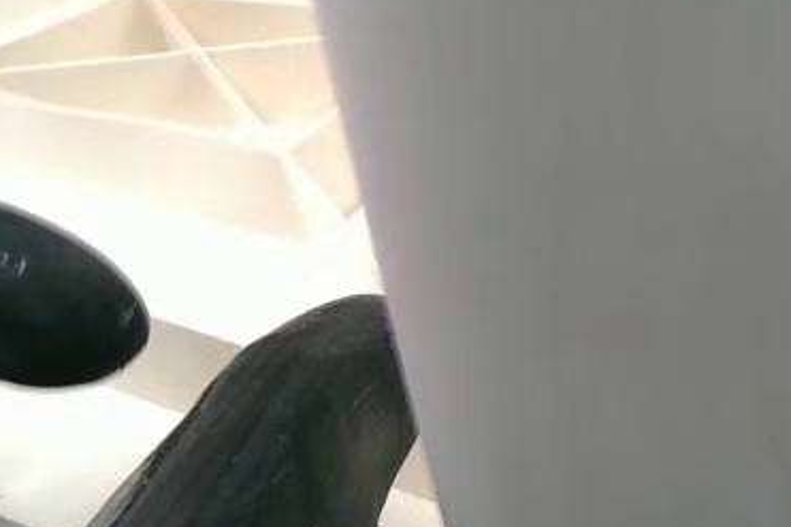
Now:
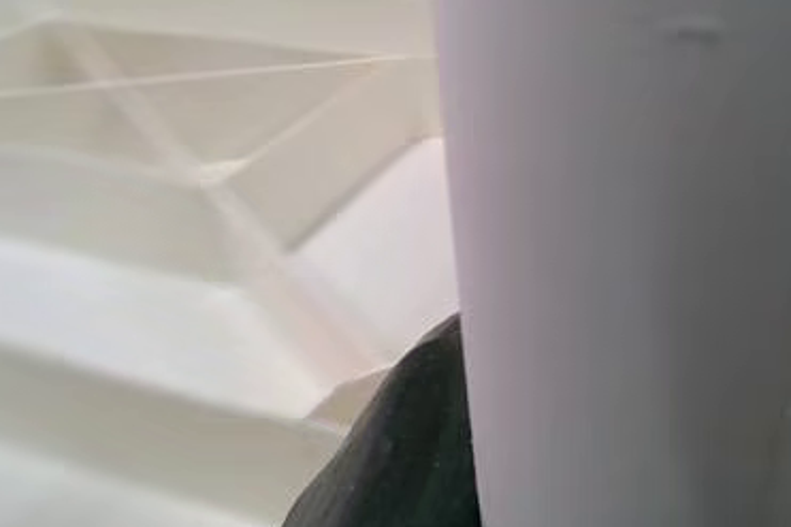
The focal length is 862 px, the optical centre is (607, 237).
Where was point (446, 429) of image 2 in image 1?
on the gripper
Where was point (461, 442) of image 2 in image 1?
on the gripper
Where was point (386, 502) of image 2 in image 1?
on the gripper
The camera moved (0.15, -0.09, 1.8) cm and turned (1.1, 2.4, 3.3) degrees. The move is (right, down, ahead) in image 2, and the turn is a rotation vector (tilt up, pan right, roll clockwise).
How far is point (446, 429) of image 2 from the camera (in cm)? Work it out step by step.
In image 1: it moves with the camera, so can't triangulate
Estimated depth ≈ 6.4 cm
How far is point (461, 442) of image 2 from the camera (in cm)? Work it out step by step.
In image 1: it moves with the camera, so can't triangulate
Estimated depth ≈ 6.4 cm
